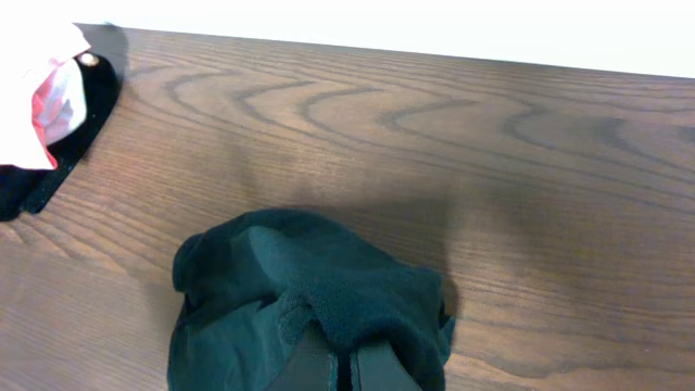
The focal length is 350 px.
### Which is the more faraway one, point <148, 193> or point <108, 342>?
point <148, 193>

### Which is the more faraway one, point <181, 363> or point <291, 169>?
point <291, 169>

### Give the depth of point <592, 57> relative to the camera. [centimetres] Just the number.
38.4

### Compute the depth of point <298, 190> in camera coordinates. [centimetres] Just the number.
39.9

### what depth is point <677, 112> at
[centimetres] Just the number.
36.2

### Estimate the true distance between point <148, 193> and point <677, 112>. [centimetres] Just the number.
59.5

### I'm wondering how far point <291, 169> is from point <108, 342>. [centimetres] Just the number.
26.6

